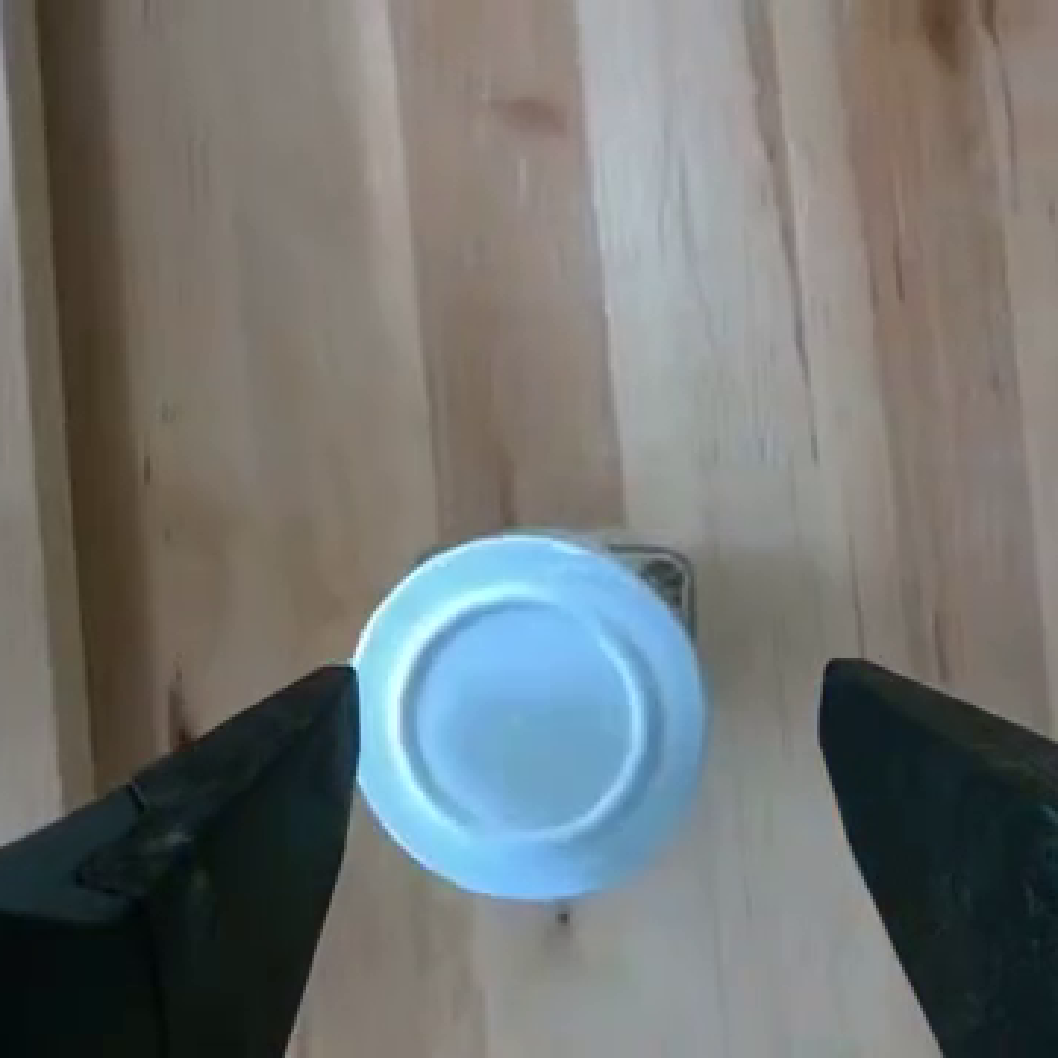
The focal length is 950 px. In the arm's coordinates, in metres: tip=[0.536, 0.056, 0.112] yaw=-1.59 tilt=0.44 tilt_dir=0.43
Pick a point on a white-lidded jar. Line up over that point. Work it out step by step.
White-lidded jar: at (533, 686)
Spot straight below the gripper: (599, 700)
Gap right in the image ≈ -0.008 m
Gap up in the image ≈ 0.002 m
Image right, in the arm's axes = (cos(yaw), sin(yaw)) = (cos(-1.59), sin(-1.59)) = (-0.019, -1.000)
Image up, in the arm's axes = (-sin(yaw), cos(yaw)) = (1.000, -0.019)
Move = gap right * image right + gap up * image up = -0.008 * (-0.019, -1.000) + 0.002 * (1.000, -0.019) = (0.002, 0.008) m
Target = tip + move = (0.536, 0.056) + (0.002, 0.008) = (0.538, 0.064) m
Distance to move = sqrt(0.002^2 + 0.008^2) = 0.008 m
Lined up to begin with (within 0.02 m)? 0.008 < 0.02, so yes
